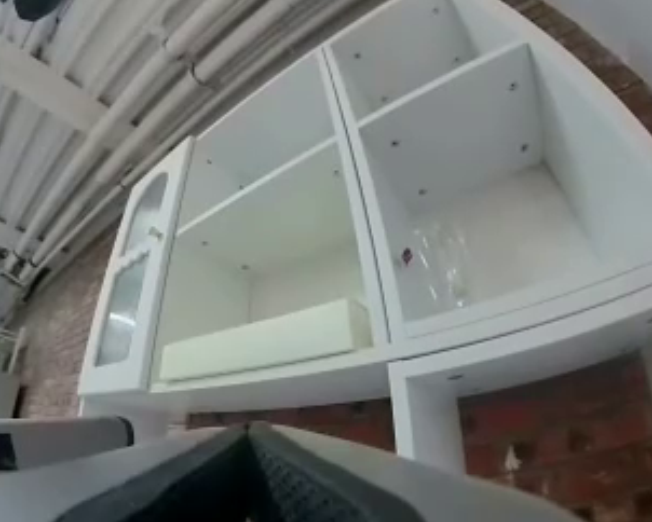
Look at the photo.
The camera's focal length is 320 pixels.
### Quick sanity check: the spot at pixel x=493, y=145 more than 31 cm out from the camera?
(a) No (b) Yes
b

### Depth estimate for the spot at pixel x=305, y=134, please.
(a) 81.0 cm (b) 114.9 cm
a

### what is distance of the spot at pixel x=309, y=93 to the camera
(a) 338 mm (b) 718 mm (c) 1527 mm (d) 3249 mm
b

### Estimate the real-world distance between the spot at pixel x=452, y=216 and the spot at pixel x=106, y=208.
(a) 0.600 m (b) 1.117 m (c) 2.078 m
c

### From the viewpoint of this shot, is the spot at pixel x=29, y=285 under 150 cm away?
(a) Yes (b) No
b

